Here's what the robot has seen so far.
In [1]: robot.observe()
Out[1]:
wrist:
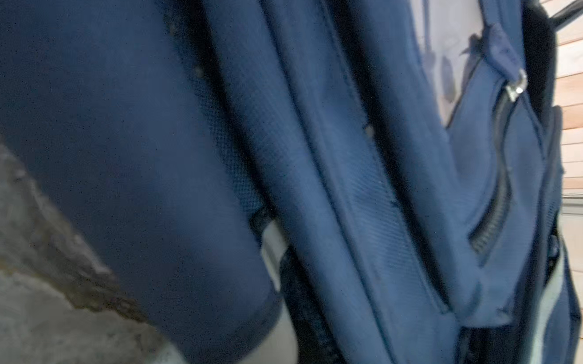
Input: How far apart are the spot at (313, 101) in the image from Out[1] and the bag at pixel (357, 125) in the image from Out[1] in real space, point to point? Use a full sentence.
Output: Measured in 3D, the distance from the spot at (313, 101) in the image from Out[1] to the bag at pixel (357, 125) in the image from Out[1] is 14 millimeters.
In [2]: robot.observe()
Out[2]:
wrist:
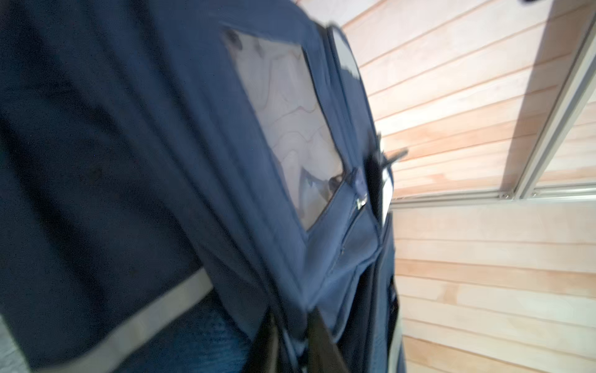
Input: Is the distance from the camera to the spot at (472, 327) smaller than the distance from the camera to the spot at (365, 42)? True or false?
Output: False
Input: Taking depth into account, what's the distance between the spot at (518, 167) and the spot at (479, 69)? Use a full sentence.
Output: The estimated distance from the spot at (479, 69) to the spot at (518, 167) is 401 millimeters.
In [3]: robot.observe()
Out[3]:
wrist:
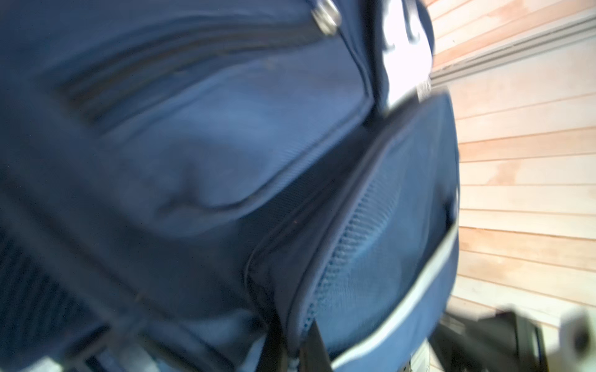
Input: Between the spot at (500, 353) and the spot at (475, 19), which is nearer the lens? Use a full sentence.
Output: In the depth comparison of the spot at (475, 19) and the spot at (500, 353), the closer one is the spot at (500, 353).
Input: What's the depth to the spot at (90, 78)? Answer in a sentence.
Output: The camera's distance to the spot at (90, 78) comes out to 49 millimeters.
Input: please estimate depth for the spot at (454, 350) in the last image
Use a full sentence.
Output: Looking through the camera, the spot at (454, 350) in the last image is about 191 millimeters away.
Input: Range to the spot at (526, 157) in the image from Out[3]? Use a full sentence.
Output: From where the picture was taken, the spot at (526, 157) in the image from Out[3] is about 554 millimeters away.
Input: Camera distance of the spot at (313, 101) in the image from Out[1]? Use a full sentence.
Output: The depth of the spot at (313, 101) in the image from Out[1] is 63 millimeters.
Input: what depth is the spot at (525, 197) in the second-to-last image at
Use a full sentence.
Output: Along the camera's viewing axis, the spot at (525, 197) in the second-to-last image is 638 millimeters out.
